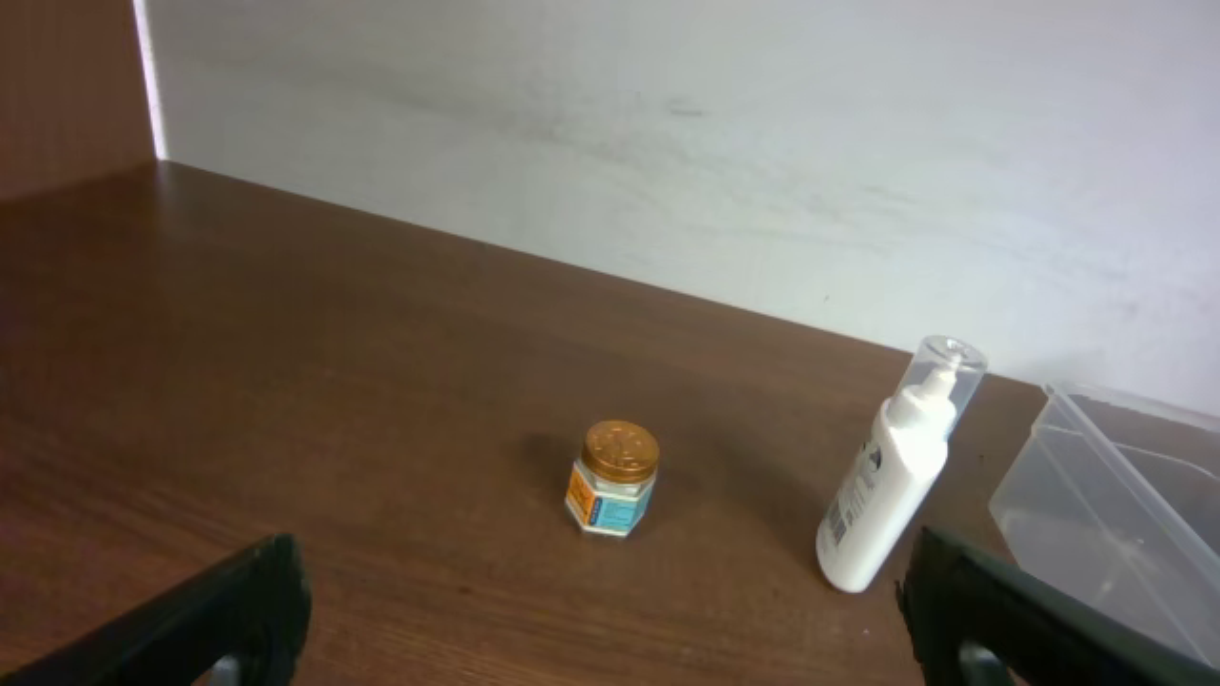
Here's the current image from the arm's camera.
Along its longest axis, how long is the small gold-lidded jar? Tell me briefly.
2.3 inches.
Could you tell me whether the small gold-lidded jar would fit into a gap 1 inch wide? Yes or no?
no
camera to the small gold-lidded jar distance pls
Tell me briefly.
11.9 inches or so.
